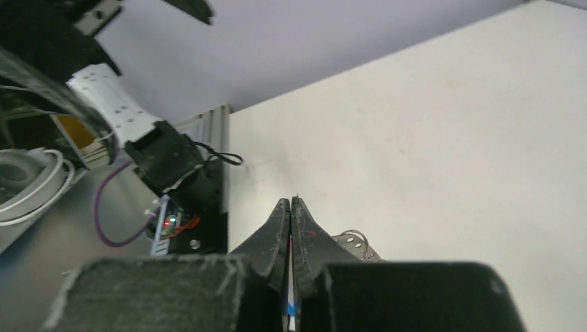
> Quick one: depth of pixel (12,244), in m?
It's 0.568 m away.
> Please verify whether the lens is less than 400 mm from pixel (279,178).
No.
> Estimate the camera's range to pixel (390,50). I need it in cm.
Roughly 70.5 cm.
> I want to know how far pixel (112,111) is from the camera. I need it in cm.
40.4 cm from the camera.
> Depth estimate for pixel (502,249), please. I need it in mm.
It's about 295 mm away.
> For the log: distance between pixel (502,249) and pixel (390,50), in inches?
I get 21.6 in.
